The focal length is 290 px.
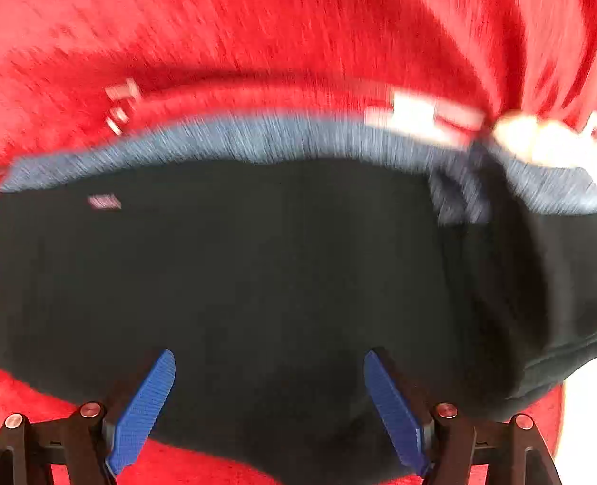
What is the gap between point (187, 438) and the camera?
0.111 metres

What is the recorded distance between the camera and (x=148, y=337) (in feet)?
0.421

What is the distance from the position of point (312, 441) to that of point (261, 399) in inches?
1.23

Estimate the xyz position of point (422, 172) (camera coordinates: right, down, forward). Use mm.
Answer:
(77, -44, 167)

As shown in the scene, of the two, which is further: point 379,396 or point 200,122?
point 200,122

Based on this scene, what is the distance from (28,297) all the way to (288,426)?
18.2 centimetres

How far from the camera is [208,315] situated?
0.438 feet

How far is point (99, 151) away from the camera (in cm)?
16.3

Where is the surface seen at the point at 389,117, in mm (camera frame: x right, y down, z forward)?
(74, -101, 212)

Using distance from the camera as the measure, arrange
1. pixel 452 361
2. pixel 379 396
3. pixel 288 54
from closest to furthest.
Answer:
pixel 379 396 → pixel 452 361 → pixel 288 54

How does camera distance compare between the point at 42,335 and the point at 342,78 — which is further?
the point at 342,78

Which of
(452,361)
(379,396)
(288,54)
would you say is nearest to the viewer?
(379,396)

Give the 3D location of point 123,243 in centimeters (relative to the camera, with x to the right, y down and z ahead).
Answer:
(-10.0, -0.1, 14.8)

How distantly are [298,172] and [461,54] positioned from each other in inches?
6.35

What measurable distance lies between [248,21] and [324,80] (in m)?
0.076

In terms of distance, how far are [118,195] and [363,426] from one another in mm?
190

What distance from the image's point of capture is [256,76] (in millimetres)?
199

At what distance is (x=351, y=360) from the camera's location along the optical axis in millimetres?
125

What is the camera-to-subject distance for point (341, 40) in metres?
0.170

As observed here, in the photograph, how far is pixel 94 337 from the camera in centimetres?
12.6

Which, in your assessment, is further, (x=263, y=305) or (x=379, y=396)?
(x=263, y=305)

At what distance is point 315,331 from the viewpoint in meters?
0.130

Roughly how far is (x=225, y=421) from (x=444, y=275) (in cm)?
13.4
